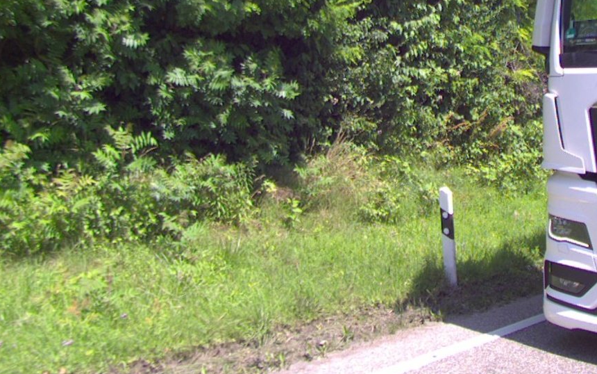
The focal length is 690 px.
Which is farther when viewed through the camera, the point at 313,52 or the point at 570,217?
the point at 313,52

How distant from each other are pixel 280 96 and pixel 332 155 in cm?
117

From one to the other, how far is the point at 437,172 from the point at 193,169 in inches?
199

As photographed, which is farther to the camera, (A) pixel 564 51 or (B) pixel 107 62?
(B) pixel 107 62

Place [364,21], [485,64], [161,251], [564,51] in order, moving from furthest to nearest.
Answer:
[485,64], [364,21], [161,251], [564,51]

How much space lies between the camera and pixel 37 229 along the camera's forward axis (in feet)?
22.6

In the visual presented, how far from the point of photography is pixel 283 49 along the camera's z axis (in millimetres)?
9980

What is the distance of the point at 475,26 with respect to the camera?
1242cm

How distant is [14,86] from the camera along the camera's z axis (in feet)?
24.4

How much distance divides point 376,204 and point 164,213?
3.29 m

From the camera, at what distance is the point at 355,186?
9.92 meters

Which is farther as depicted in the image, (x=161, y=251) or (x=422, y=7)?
(x=422, y=7)

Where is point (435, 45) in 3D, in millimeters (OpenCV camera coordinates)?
(2445, -2422, 12002)

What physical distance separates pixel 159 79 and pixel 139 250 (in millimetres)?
1960

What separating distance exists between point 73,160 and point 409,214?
185 inches

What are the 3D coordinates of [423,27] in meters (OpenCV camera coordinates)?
(2.07, -2.53, 11.17)

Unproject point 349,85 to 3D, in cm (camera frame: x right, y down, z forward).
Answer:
(77, -147, 1023)

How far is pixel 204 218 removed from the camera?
817 cm

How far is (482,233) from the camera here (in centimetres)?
954

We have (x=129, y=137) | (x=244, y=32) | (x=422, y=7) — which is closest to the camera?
(x=129, y=137)

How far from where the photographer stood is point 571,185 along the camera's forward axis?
16.1 ft

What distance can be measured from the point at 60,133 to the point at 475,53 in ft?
24.8

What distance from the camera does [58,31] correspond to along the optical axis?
289 inches
